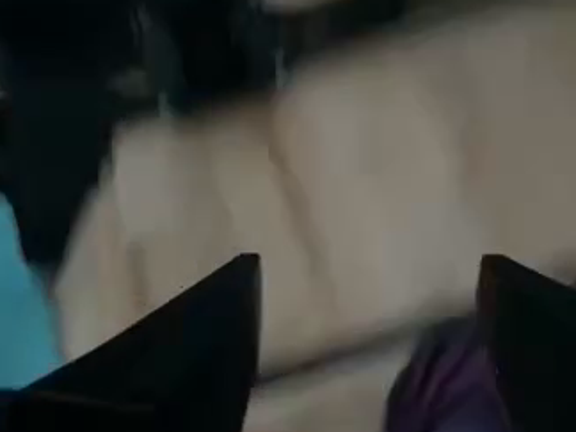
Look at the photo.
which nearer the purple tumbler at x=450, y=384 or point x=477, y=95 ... the purple tumbler at x=450, y=384
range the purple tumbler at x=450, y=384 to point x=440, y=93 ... 33.4 cm
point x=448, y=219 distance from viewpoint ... 43.1 cm
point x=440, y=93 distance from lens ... 48.0 cm
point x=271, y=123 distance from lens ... 49.7 cm
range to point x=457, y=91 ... 47.7 cm
